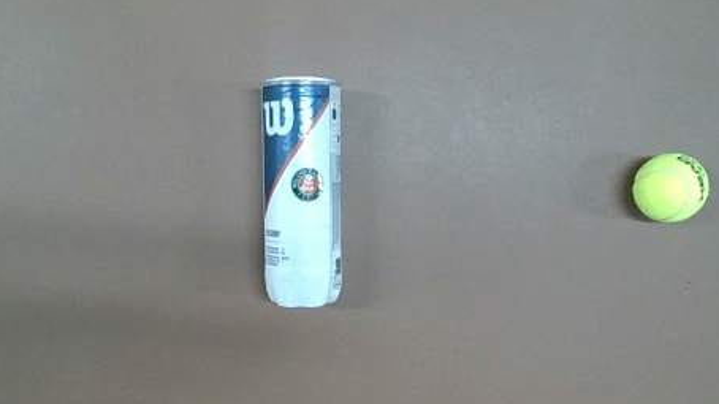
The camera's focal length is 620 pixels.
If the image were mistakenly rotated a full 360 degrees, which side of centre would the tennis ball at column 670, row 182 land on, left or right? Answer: right
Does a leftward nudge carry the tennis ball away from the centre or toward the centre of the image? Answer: toward the centre
